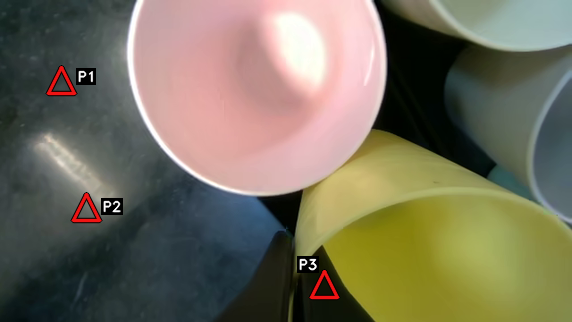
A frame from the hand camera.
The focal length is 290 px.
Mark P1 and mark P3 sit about 19.3 cm from each other.
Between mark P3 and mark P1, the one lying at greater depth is mark P1.
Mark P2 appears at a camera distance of 20.7 cm.
